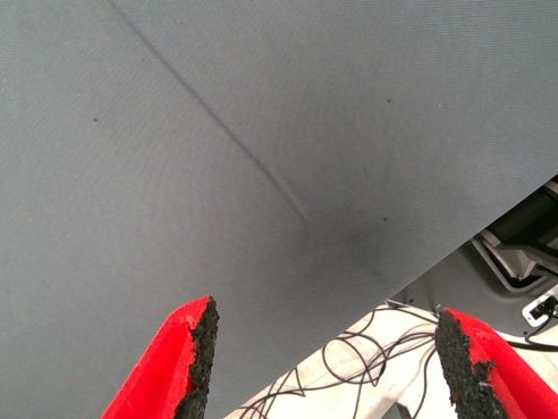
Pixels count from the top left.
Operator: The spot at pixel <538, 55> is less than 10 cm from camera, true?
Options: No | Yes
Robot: No
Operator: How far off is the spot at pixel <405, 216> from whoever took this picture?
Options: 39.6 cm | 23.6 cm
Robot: 23.6 cm
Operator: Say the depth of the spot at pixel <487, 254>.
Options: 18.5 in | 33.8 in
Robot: 33.8 in
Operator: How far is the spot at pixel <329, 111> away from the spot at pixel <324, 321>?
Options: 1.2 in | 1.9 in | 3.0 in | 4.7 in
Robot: 4.7 in
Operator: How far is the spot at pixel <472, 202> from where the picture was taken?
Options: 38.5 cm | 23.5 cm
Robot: 23.5 cm
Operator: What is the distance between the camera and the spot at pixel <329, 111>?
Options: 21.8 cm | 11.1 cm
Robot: 21.8 cm
